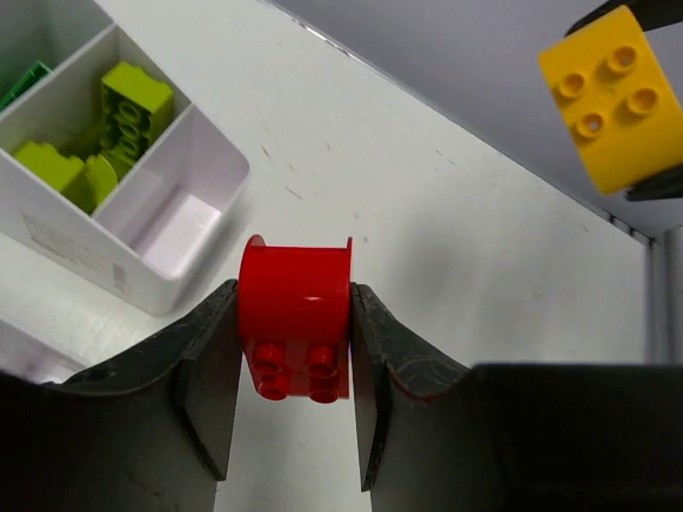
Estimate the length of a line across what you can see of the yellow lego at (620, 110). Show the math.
Actual size ≈ 5.9 cm
Opposite edges: (582, 28), (651, 175)
Apparent size = sqrt((651 - 582)^2 + (175 - 28)^2) = 162 px
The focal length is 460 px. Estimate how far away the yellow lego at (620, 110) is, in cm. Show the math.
Distance = focal length * actual size / apparent size = 460 * 5.9 / 162 = 16.8 cm
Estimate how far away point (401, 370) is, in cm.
7.8
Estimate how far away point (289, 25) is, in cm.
46.2
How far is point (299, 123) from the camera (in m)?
0.41
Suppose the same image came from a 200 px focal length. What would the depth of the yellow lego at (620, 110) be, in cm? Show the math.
Distance = focal length * actual size / apparent size = 200 * 5.9 / 162 = 7.3 cm
